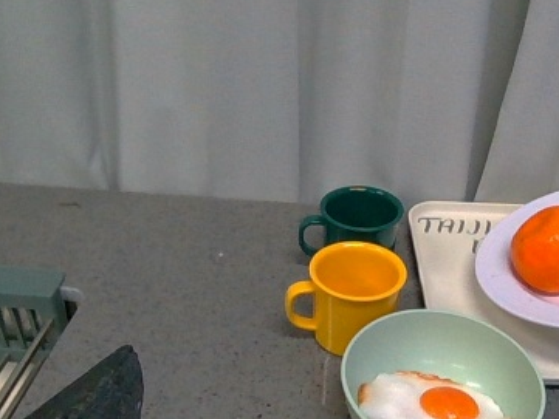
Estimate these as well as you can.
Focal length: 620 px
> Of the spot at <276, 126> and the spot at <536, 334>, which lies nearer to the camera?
The spot at <536, 334>.
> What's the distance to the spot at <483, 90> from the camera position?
Approximately 24.8 inches.
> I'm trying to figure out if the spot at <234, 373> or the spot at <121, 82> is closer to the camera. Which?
The spot at <234, 373>.
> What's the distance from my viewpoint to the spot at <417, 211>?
Approximately 26.7 inches.
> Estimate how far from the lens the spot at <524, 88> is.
Approximately 23.8 inches.
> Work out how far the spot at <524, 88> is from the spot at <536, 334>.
Approximately 9.8 inches.
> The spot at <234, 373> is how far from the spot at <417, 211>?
Approximately 11.9 inches.
